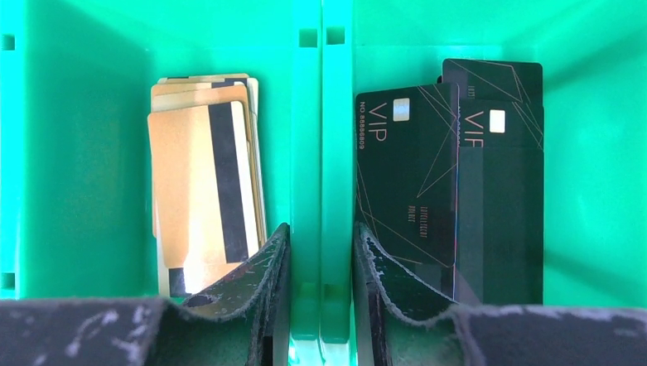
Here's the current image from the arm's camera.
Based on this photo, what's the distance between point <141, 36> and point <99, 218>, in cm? 10 cm
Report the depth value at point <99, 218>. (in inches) 7 in
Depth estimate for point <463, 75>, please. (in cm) 18 cm
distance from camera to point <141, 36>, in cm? 20 cm
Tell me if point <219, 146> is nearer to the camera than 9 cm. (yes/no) No
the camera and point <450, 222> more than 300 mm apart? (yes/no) No
